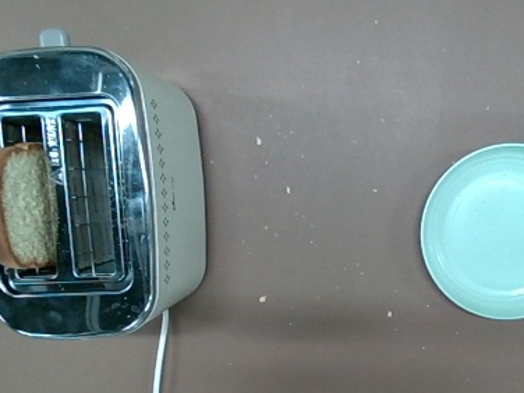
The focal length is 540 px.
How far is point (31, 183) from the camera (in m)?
0.446
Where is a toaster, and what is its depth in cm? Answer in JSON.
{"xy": [116, 128], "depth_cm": 44.7}
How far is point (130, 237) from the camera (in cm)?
45.7
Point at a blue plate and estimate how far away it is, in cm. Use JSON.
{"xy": [509, 219], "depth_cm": 61.9}
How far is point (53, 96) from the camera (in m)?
0.443
